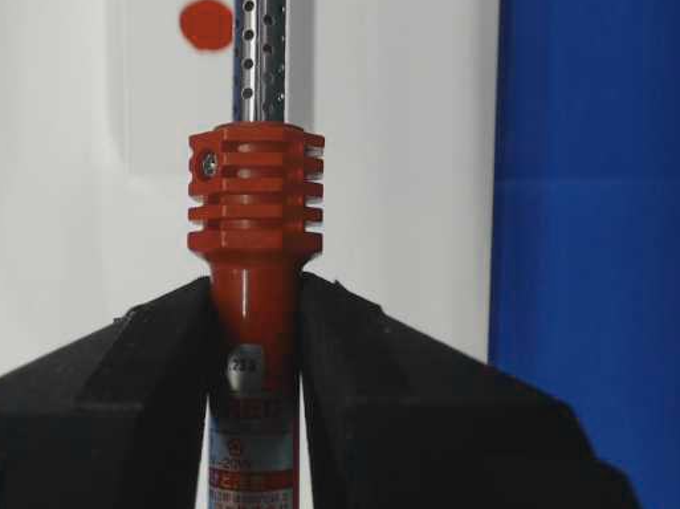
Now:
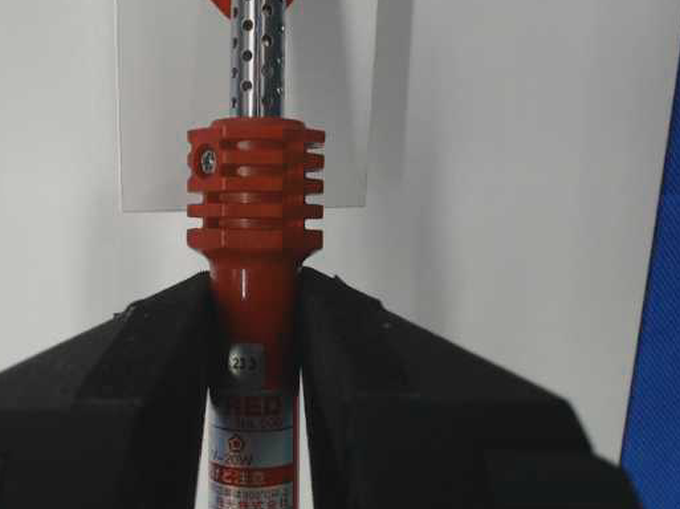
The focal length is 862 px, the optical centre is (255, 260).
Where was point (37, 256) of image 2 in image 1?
[70, 212]
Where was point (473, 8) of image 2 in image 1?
[367, 40]
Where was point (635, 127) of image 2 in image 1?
[485, 122]
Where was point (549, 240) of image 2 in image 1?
[431, 203]
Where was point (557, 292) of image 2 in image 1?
[440, 241]
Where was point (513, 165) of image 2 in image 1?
[402, 148]
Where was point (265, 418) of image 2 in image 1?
moved
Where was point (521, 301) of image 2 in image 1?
[415, 248]
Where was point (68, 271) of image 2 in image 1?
[91, 223]
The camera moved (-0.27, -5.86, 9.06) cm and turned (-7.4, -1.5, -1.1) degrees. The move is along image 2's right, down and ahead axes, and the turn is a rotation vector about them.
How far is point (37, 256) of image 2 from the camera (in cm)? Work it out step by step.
Match in image 1: (70, 212)
Lens distortion: small
With the camera's turn undone = (70, 212) rotated by (7.4, 1.5, 1.1) degrees = (93, 96)
Parallax in y = 96 - 256 = -160 px
Pixels from centre = 96 - 260 = -164 px
Depth = (focal length * move down - pixels from centre * move ahead) / parallax = (862 * (-5.86) - (-164) * 9.06) / (-160) = (-5051.32 - (-1485.84)) / (-160) = -3565.48 / (-160) = 22.3 cm
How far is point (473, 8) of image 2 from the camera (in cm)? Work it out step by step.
Match in image 1: (367, 40)
Lens distortion: small
With the camera's turn undone = (367, 40) rotated by (7.4, 1.5, 1.1) degrees = (401, -82)
Parallax in y = -82 - 8 = -90 px
Pixels from centre = -82 - 260 = -342 px
Depth = (focal length * move down - pixels from centre * move ahead) / parallax = (862 * (-5.86) - (-342) * 9.06) / (-90) = (-5051.32 - (-3098.52)) / (-90) = -1952.8 / (-90) = 21.7 cm
